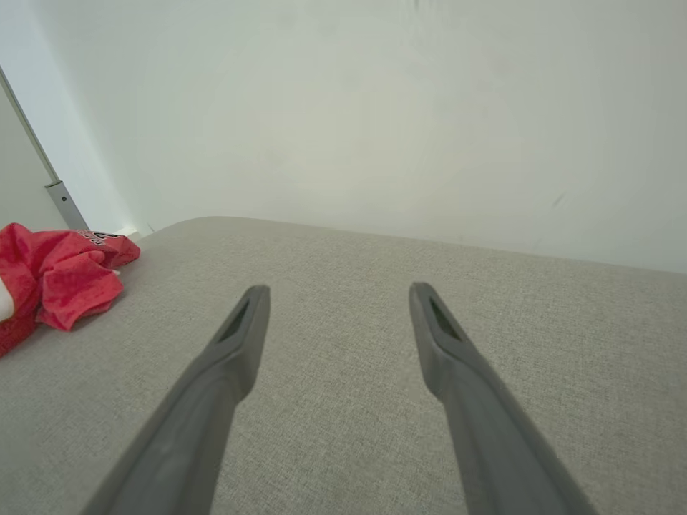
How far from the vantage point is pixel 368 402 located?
0.214 m

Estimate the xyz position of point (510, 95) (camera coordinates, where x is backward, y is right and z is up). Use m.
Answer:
(-0.417, 0.202, 0.196)

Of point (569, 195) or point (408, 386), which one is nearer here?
point (408, 386)

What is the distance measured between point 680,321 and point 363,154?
1.434 ft

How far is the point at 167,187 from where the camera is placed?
92.0 cm

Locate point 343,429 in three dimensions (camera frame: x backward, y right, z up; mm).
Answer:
(-202, 0, -99)

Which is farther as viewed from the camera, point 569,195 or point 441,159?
point 441,159

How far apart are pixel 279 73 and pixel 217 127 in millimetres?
206

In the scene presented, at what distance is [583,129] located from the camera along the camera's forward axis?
39.5 centimetres

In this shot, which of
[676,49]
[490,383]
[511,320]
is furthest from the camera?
[676,49]

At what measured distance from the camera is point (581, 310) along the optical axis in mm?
261

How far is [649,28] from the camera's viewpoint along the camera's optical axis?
32.5 cm

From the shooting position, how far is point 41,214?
0.959 metres

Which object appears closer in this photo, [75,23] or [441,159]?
[441,159]

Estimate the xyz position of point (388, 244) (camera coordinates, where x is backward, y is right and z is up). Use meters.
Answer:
(-0.410, 0.052, 0.015)

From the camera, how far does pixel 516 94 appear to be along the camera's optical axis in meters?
0.413

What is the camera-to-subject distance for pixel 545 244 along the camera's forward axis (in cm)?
48.2

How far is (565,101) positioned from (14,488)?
59.1cm

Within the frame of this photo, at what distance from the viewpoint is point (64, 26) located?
817 mm

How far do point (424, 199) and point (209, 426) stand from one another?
517mm

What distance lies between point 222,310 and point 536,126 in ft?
1.355

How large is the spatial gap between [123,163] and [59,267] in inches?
29.98

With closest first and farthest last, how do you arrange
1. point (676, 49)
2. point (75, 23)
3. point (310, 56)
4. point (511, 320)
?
point (511, 320)
point (676, 49)
point (310, 56)
point (75, 23)
